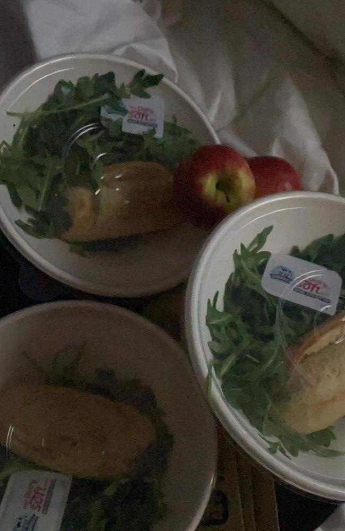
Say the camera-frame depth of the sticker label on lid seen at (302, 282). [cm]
approximately 68.8 cm
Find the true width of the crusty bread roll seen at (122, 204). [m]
approximately 0.067 m
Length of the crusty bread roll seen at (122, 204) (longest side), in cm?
approximately 11.3 cm
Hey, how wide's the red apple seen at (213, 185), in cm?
approximately 7.1 cm
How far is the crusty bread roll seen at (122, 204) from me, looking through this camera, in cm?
approximately 76.8 cm
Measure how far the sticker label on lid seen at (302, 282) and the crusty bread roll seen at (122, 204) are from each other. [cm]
approximately 18.8 cm
